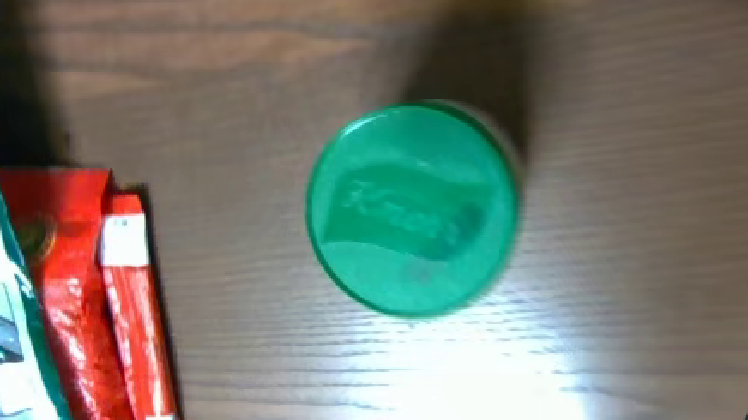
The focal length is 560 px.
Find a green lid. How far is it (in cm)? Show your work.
Location: (412, 191)
Edges: (412, 105), (412, 316)
Apparent size = 316 - 105 = 211 px
Physical size ≈ 6.4 cm
Depth = focal length · physical size / apparent size = 560 · 6.4 / 211 = 17.0 cm
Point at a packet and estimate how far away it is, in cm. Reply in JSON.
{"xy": [126, 256], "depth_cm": 27.4}
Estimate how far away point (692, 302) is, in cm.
24.4
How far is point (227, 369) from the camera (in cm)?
29.4
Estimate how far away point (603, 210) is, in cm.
23.9
